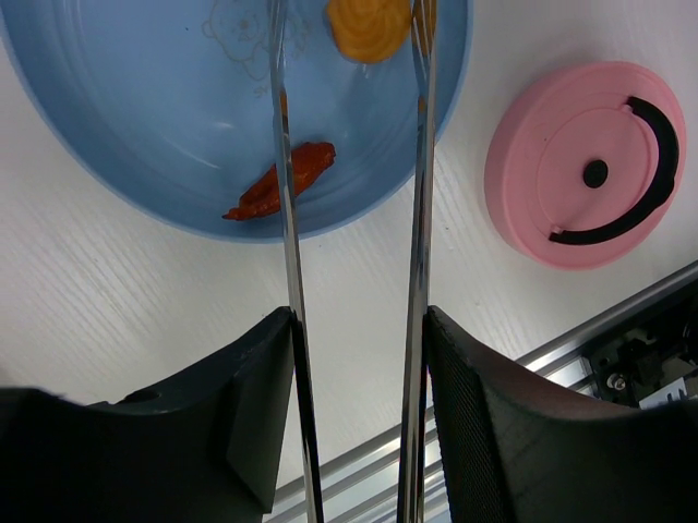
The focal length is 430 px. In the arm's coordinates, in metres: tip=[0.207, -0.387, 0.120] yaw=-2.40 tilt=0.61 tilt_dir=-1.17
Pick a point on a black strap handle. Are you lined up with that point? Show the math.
Black strap handle: pixel (660, 190)
Spot straight below the gripper: (318, 243)
Offset right in the image ≈ 0.171 m
Offset up in the image ≈ 0.032 m
Image right, in the arm's axes = (cos(yaw), sin(yaw)) = (cos(-2.40), sin(-2.40)) = (-0.737, -0.675)
Image up, in the arm's axes = (-sin(yaw), cos(yaw)) = (0.675, -0.737)
Move = offset right × image right + offset up × image up = 0.171 × (-0.737, -0.675) + 0.032 × (0.675, -0.737) = (-0.104, -0.139) m
New position = tip + move = (0.207, -0.387) + (-0.104, -0.139) = (0.103, -0.526) m
Length of the move = √((-0.104)² + (-0.139)²) = 0.174 m
Lined up (within 0.02 m)? 0.174 ≥ 0.02, so no
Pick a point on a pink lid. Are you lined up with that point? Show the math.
Pink lid: pixel (587, 155)
Spot straight below the gripper: (318, 243)
Offset right in the image ≈ 0.156 m
Offset up in the image ≈ 0.048 m
Image right, in the arm's axes = (cos(yaw), sin(yaw)) = (cos(-2.40), sin(-2.40)) = (-0.737, -0.675)
Image up, in the arm's axes = (-sin(yaw), cos(yaw)) = (0.675, -0.737)
Move = offset right × image right + offset up × image up = 0.156 × (-0.737, -0.675) + 0.048 × (0.675, -0.737) = (-0.083, -0.141) m
New position = tip + move = (0.207, -0.387) + (-0.083, -0.141) = (0.124, -0.528) m
Length of the move = √((-0.083)² + (-0.141)²) = 0.164 m
Lined up (within 0.02 m)? 0.164 ≥ 0.02, so no
